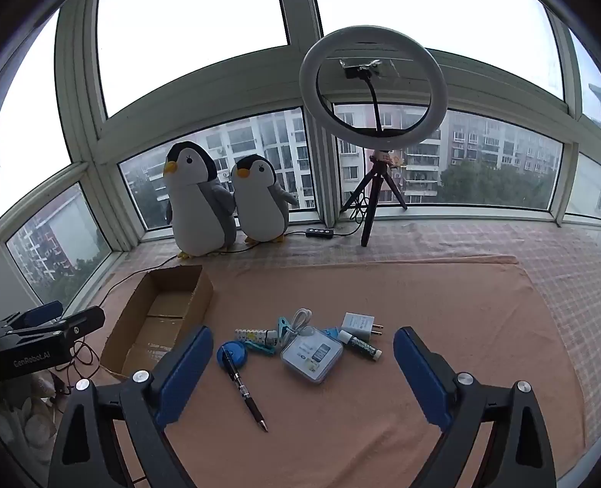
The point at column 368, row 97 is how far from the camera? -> It's about 0.43 m away.
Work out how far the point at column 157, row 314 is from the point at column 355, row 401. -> 0.43 m
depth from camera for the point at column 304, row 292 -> I'd say 0.44 m.
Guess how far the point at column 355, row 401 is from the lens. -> I'd estimate 0.26 m.
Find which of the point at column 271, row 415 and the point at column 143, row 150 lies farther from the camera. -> Farther: the point at column 143, row 150
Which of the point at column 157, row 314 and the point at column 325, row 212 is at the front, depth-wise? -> the point at column 157, row 314
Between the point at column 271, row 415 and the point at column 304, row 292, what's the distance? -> approx 0.24 m
